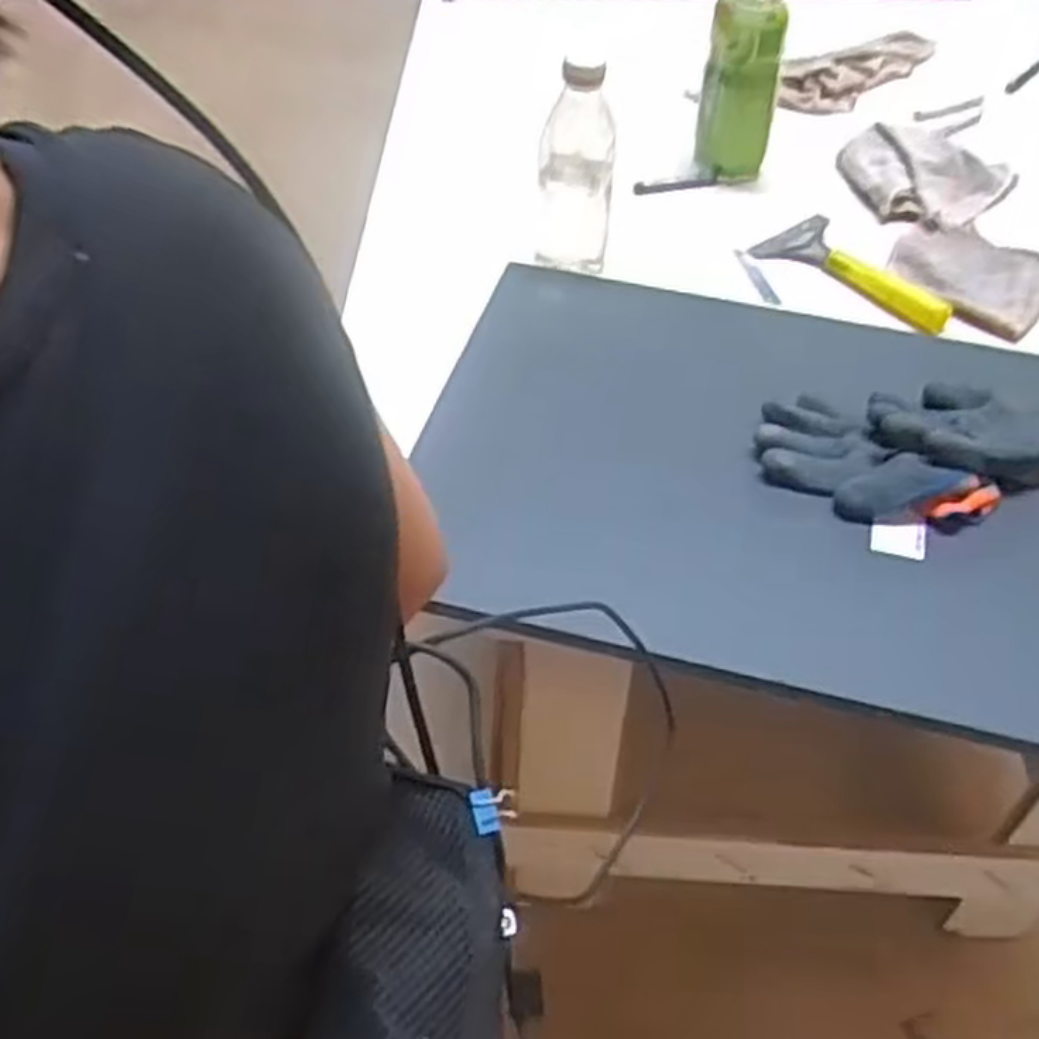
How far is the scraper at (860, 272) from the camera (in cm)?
112.3
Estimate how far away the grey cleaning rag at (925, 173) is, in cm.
125.7
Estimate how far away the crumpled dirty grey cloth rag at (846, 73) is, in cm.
146.1
